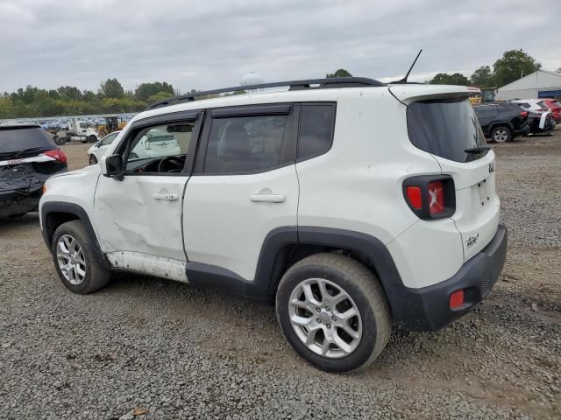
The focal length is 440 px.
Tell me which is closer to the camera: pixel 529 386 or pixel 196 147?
pixel 529 386

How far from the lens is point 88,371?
2996 millimetres

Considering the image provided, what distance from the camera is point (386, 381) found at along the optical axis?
2.77 m

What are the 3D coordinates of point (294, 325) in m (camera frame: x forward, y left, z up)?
(2.89, -0.09, -0.77)

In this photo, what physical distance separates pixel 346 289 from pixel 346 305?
0.21 metres

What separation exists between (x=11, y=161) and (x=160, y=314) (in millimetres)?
4589

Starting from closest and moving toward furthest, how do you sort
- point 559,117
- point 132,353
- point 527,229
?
point 132,353, point 527,229, point 559,117

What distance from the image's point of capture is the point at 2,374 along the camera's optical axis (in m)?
3.01

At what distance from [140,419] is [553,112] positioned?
918 inches

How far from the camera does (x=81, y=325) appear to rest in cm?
367

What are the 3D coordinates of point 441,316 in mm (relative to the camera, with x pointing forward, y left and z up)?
(2502, -925, -612)

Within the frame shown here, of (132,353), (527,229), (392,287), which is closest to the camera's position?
(392,287)

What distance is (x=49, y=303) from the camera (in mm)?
4172

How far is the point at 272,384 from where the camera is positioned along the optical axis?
9.11ft

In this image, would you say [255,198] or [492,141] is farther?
[492,141]

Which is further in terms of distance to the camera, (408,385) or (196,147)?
(196,147)

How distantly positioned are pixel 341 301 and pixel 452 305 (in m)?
0.65

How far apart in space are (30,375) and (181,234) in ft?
4.56

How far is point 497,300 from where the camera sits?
12.2ft

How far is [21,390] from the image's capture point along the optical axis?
2820 mm

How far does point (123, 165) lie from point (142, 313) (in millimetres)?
1321

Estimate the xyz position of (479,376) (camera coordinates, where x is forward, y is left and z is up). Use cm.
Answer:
(275, -125, -105)

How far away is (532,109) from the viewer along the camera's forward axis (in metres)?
17.8
